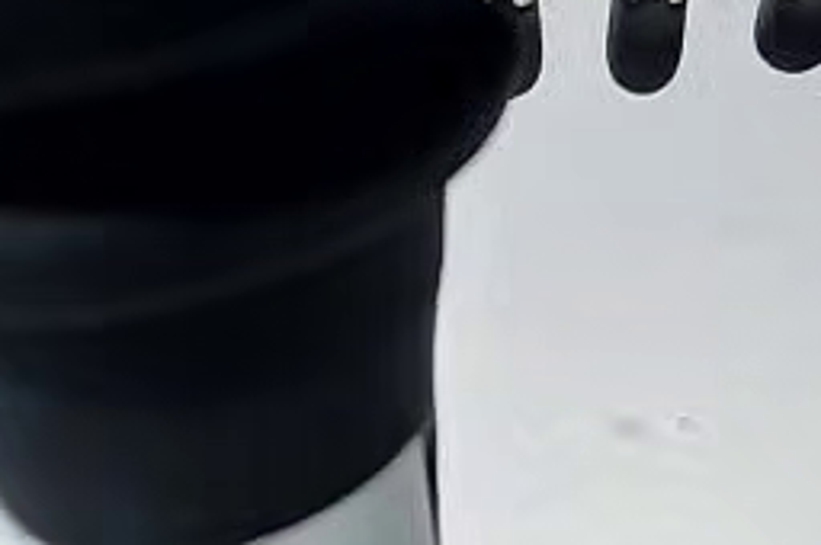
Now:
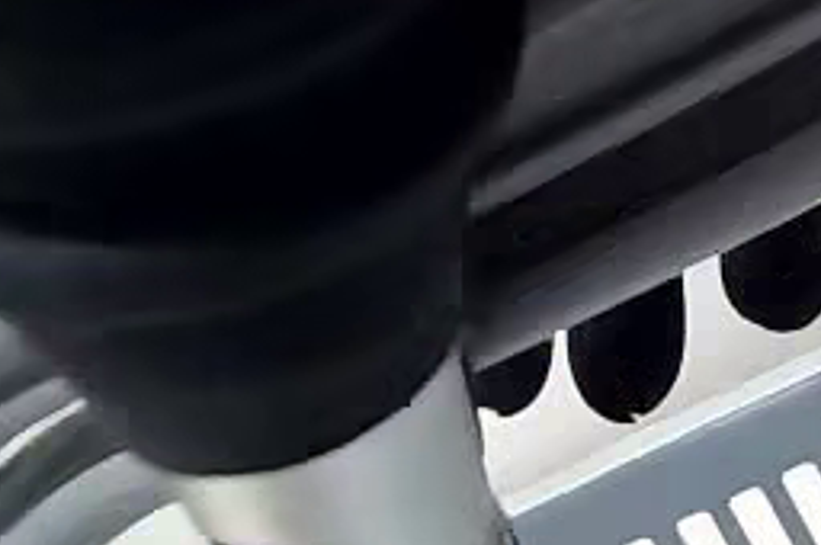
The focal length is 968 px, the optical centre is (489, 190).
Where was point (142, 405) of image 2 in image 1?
on the gripper
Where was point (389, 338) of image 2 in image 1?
on the gripper
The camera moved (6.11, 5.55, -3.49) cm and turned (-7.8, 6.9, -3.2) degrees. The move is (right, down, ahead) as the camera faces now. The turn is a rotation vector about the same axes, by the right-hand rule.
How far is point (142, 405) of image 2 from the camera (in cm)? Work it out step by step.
Match in image 1: it moves with the camera, so can't triangulate
Depth by eye ≈ 6.7 cm
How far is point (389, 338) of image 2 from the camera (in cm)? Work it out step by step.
Match in image 1: it moves with the camera, so can't triangulate
Depth by eye ≈ 6.7 cm
